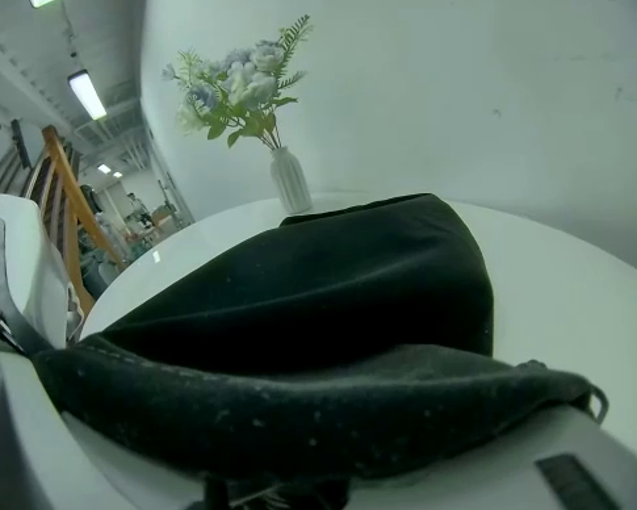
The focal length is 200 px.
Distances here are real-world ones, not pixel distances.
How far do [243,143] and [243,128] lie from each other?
327mm

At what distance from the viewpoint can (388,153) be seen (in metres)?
0.31

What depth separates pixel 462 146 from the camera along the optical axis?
227 mm

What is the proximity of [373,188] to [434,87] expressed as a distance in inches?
7.94

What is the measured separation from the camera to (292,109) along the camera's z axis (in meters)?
0.37

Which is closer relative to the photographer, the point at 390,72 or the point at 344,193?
the point at 390,72

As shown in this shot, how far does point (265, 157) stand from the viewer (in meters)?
0.48

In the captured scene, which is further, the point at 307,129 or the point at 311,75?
the point at 307,129

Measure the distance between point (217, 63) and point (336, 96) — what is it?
209mm

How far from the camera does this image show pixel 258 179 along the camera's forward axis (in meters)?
0.55

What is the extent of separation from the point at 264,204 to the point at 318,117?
0.28 m

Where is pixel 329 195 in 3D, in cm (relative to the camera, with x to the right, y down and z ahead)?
(2.5, -13.6, 44.1)

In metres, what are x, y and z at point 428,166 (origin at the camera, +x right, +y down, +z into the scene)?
(0.175, -0.135, 0.277)

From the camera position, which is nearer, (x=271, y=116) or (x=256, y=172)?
(x=271, y=116)

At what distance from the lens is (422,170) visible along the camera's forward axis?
0.944ft

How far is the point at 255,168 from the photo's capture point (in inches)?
21.05

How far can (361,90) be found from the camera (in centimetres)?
26.4

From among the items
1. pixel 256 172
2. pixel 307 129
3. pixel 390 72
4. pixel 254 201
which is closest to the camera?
pixel 390 72

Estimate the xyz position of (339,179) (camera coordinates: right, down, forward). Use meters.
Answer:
(0.047, -0.162, 0.412)

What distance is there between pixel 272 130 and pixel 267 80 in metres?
0.11

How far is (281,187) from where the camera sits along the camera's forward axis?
379 mm

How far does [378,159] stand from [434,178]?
10.0 cm

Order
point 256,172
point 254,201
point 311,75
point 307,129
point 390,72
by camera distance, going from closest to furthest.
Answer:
1. point 390,72
2. point 311,75
3. point 307,129
4. point 256,172
5. point 254,201
